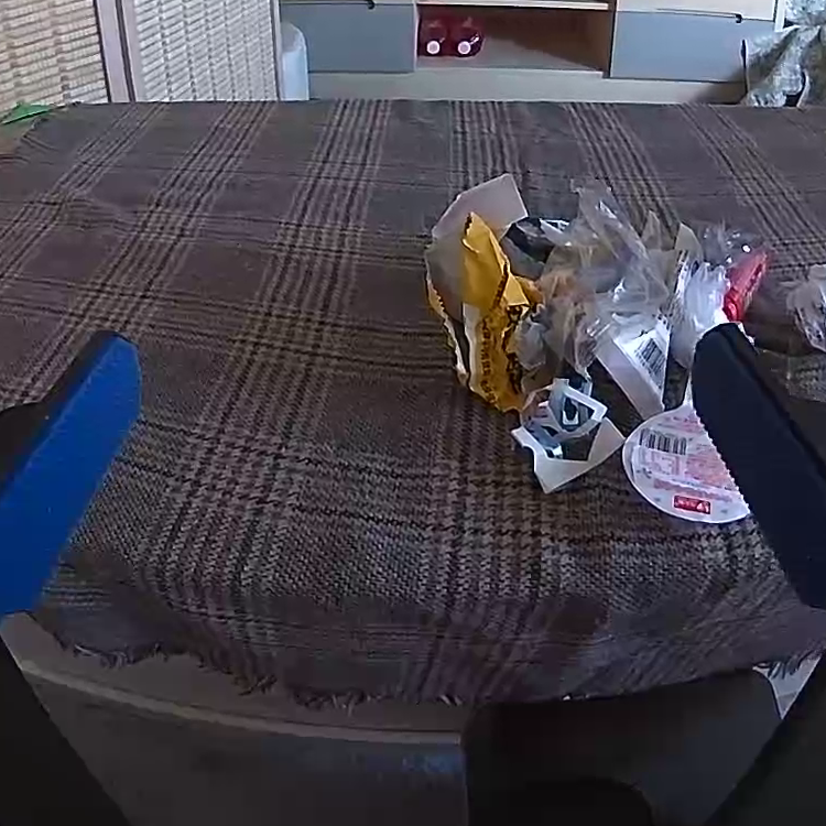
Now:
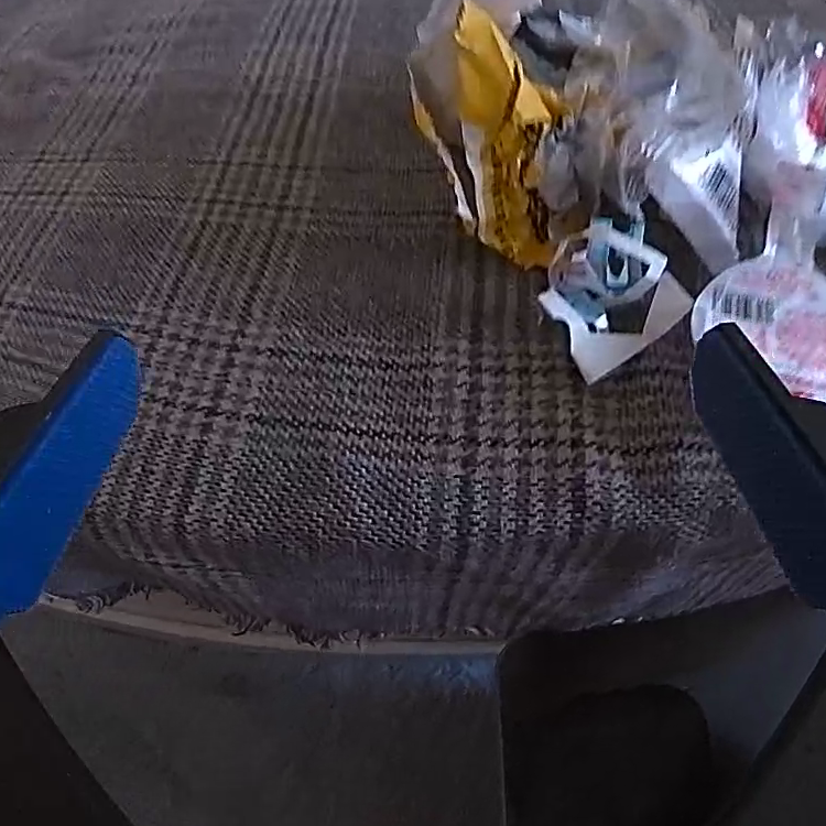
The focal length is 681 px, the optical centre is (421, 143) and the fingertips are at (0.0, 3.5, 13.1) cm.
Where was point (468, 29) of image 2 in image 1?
[472, 235]
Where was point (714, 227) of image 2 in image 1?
[645, 386]
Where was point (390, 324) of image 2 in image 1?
[400, 446]
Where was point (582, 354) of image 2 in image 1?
[542, 472]
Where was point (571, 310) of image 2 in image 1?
[535, 441]
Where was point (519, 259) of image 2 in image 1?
[498, 404]
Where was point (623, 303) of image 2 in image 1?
[574, 437]
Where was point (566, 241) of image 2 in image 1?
[534, 393]
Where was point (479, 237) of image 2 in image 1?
[470, 387]
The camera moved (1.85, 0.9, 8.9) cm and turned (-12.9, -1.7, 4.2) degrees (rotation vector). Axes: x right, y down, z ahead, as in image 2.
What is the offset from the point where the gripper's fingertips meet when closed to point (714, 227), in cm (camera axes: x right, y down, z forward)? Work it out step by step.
Match in image 1: (645, 386)
Lens distortion: too large to triangulate
Depth ≈ 22.4 cm
Right of the camera ≈ 10.4 cm
Down from the camera ≈ 3.0 cm
From the fingertips = (right, down, depth) - fingertips = (10.4, 3.0, 22.4) - (0.0, 3.5, 13.1) = (10.4, -0.5, 9.3) cm
Between the fingers? no
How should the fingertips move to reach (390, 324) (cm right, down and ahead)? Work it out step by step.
Match in image 1: (400, 446)
Lens distortion: too large to triangulate
Depth ≈ 23.9 cm
Right of the camera = (x - centre x) × depth / focal length = (390 - 421) × 23.9 / 681 = -1.1 cm
Down from the camera = (y - centre y) × depth / focal length = (324 - 143) × 23.9 / 681 = 6.4 cm
From the fingertips = (right, down, depth) - fingertips = (-1.1, 6.4, 23.9) - (0.0, 3.5, 13.1) = (-1.1, 2.9, 10.8) cm
Between the fingers? no
